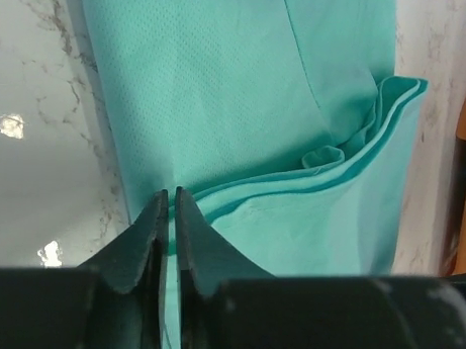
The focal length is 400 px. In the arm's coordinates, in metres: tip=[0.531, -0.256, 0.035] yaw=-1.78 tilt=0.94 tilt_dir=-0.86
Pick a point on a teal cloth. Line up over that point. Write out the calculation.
Teal cloth: at (242, 21)
Spot straight below the gripper: (143, 190)
Offset right in the picture ≈ 0.035 m
Offset up in the picture ≈ 0.067 m
Picture right, in the arm's axes = (cos(yaw), sin(yaw)) = (cos(-1.78), sin(-1.78)) = (-0.208, -0.978)
Picture up, in the arm's axes = (-sin(yaw), cos(yaw)) = (0.978, -0.208)
Move = offset right · picture right + offset up · picture up = 0.035 · (-0.208, -0.978) + 0.067 · (0.978, -0.208) = (0.058, -0.048) m
Goal = tip + move = (0.531, -0.256) + (0.058, -0.048) = (0.589, -0.304) m
Length of the move = √(0.058² + (-0.048)²) = 0.075 m
Lined up to begin with (within 0.02 m)? 0.075 ≥ 0.02, so no
